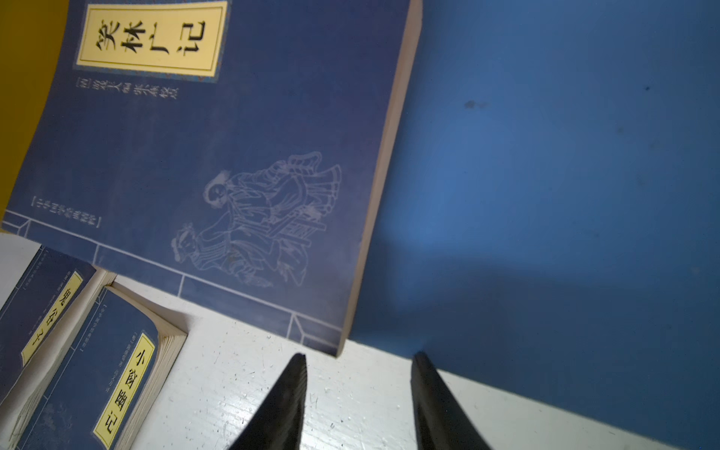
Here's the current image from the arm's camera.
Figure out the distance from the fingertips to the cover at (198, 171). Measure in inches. Approx. 3.7 in.
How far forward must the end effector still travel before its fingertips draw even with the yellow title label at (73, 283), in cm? Approx. 17.2 cm.
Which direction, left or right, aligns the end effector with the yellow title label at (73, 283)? Left.
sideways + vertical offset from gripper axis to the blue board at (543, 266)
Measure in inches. Right 2.8 in and up 1.2 in.
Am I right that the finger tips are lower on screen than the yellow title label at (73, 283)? Yes.
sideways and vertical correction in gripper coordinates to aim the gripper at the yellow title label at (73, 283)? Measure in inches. Left 12.9 in and down 4.1 in.
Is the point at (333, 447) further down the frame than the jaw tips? Yes.
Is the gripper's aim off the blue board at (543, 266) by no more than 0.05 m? No.
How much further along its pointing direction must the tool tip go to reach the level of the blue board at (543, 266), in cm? Approx. 1.5 cm.
